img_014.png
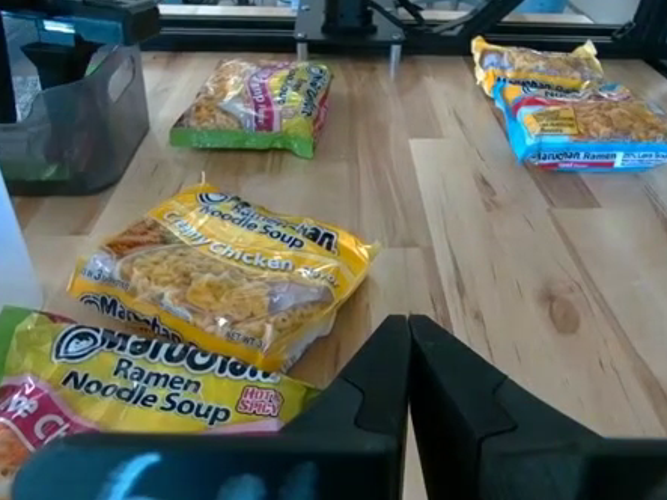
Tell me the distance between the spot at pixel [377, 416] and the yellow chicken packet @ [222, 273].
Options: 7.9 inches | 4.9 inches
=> 7.9 inches
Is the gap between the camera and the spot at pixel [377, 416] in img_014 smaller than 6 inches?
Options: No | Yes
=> Yes
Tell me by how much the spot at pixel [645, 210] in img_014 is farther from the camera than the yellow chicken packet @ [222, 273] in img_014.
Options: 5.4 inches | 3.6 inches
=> 3.6 inches
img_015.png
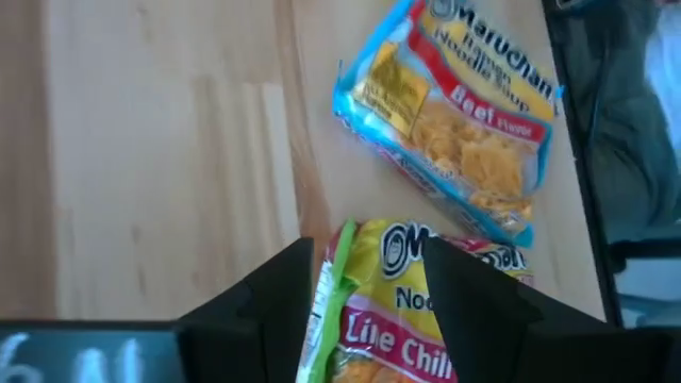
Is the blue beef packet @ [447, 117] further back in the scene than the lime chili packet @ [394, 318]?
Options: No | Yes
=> Yes
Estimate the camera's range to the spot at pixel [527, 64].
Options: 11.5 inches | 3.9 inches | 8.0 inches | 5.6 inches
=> 8.0 inches
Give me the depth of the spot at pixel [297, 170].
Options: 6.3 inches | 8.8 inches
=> 6.3 inches
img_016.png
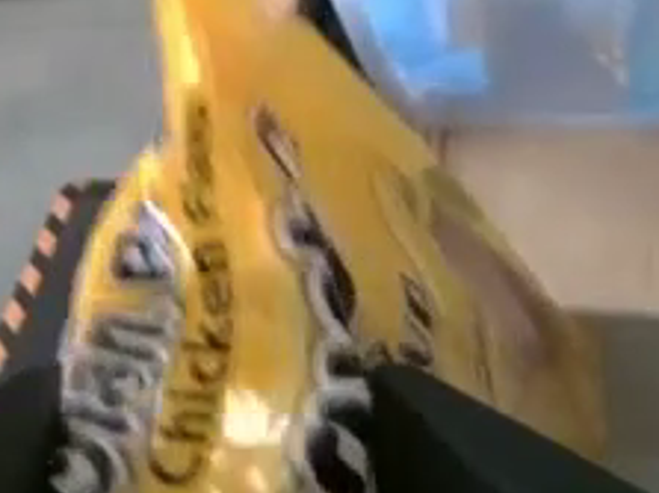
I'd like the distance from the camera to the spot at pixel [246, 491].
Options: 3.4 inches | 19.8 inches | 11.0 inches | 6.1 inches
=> 3.4 inches
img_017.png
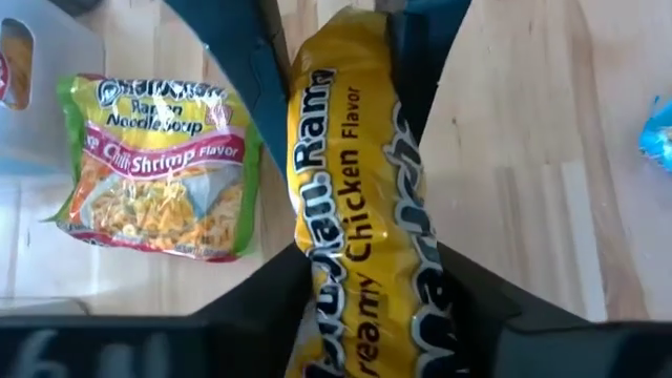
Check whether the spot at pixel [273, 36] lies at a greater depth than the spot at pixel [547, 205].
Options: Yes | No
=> No
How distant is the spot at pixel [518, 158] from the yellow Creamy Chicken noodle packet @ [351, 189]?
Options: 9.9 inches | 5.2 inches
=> 5.2 inches
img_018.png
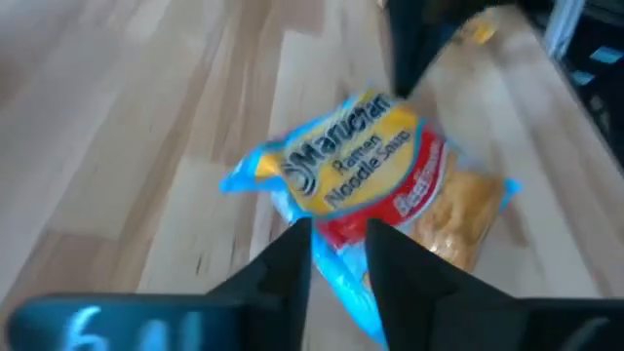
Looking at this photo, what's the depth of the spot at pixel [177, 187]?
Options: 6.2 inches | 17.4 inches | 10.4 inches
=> 6.2 inches
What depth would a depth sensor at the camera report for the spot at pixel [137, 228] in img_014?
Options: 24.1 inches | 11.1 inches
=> 11.1 inches
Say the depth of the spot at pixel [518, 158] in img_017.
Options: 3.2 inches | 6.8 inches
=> 6.8 inches
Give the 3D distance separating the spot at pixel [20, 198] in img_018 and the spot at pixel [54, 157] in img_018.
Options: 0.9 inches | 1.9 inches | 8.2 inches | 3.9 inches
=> 0.9 inches
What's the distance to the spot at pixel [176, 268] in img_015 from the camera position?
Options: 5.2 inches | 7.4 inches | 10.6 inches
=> 5.2 inches
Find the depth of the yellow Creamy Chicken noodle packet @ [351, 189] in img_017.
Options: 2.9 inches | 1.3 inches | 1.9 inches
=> 2.9 inches
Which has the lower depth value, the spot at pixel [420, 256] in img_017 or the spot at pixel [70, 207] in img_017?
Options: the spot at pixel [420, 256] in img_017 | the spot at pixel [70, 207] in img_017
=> the spot at pixel [420, 256] in img_017
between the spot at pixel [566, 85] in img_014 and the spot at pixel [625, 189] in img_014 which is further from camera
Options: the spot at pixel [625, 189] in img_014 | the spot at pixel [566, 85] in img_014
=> the spot at pixel [566, 85] in img_014
